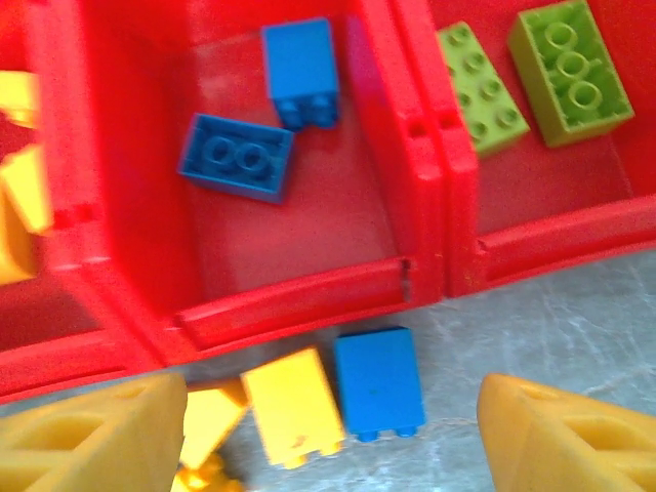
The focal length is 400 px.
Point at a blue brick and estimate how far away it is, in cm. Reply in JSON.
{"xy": [238, 158], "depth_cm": 19.1}
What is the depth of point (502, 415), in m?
0.081
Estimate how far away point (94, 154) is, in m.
0.136
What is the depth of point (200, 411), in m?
0.166
